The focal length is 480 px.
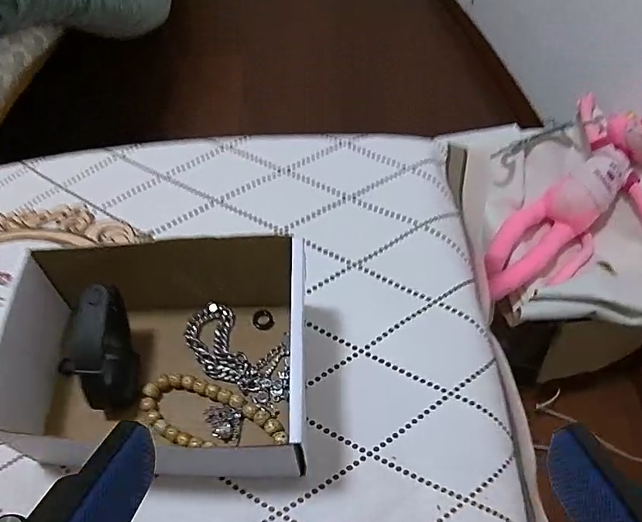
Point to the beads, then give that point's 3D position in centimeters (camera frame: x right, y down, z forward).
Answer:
[192,395], at (-7.9, 8.1, 27.7)

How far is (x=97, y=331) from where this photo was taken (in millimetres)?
247

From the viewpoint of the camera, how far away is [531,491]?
10.71 inches

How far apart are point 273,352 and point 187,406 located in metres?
0.064

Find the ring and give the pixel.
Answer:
(263,317)

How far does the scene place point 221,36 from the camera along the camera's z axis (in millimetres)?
1448

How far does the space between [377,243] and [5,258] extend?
1.020 ft

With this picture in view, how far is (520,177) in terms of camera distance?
2.430 ft

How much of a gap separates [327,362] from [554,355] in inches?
18.20

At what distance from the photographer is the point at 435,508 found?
234mm

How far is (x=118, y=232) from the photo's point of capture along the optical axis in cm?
35.8

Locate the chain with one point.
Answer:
(218, 366)

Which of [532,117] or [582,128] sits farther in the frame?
[532,117]

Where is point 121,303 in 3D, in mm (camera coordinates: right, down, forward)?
(-122, 25, 275)

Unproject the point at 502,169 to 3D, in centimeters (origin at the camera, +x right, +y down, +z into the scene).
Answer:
(29.8, -15.3, 74.1)

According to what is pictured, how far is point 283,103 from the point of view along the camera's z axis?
3.920ft

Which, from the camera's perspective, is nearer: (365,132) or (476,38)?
(365,132)

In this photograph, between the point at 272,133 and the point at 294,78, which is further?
the point at 294,78

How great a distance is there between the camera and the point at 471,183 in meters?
0.436

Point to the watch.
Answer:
[99, 345]

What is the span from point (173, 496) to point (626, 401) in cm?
76.9
